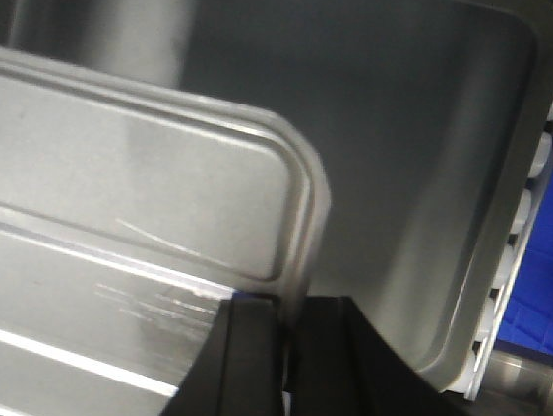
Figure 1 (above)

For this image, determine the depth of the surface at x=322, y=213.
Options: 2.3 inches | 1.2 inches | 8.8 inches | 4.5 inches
4.5 inches
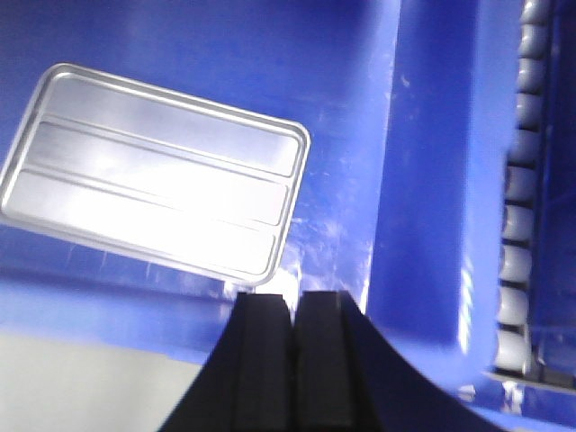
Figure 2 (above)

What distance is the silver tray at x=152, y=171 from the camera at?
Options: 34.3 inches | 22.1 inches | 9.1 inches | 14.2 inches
14.2 inches
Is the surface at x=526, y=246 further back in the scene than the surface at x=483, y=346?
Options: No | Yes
Yes
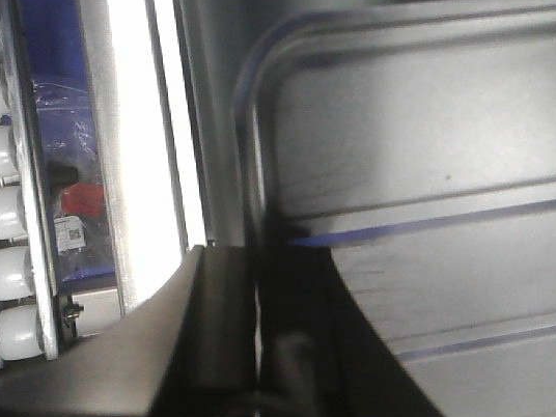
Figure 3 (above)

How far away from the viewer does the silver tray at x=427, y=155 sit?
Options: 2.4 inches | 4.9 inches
4.9 inches
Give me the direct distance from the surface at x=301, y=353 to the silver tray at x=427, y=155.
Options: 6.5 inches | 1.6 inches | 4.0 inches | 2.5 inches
2.5 inches
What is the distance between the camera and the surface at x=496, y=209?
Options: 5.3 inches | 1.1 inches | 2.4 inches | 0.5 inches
5.3 inches
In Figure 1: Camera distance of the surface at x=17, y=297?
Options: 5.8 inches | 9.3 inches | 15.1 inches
5.8 inches
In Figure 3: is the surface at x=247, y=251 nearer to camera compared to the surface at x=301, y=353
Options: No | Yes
No
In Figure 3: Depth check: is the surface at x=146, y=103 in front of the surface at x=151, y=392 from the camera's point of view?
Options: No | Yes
No
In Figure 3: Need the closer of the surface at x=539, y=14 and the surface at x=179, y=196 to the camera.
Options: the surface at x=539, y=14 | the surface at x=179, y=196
the surface at x=539, y=14
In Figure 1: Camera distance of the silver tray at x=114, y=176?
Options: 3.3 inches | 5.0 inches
5.0 inches
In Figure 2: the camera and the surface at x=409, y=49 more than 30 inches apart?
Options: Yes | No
No
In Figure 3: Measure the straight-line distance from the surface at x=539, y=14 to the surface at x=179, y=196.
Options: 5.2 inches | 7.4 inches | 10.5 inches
7.4 inches
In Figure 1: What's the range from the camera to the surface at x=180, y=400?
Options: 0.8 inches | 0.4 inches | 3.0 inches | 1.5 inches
3.0 inches
